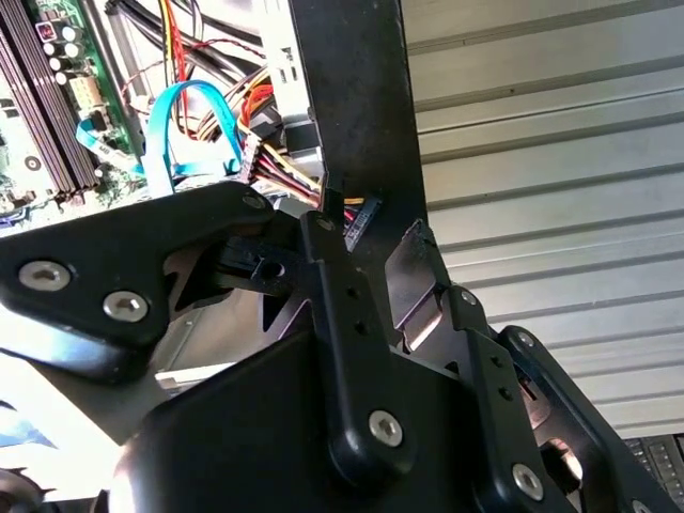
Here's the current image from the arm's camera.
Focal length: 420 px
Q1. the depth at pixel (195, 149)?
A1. 31.4 cm

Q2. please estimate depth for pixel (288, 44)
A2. 14.5 cm

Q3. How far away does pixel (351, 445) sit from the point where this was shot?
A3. 6.1 cm

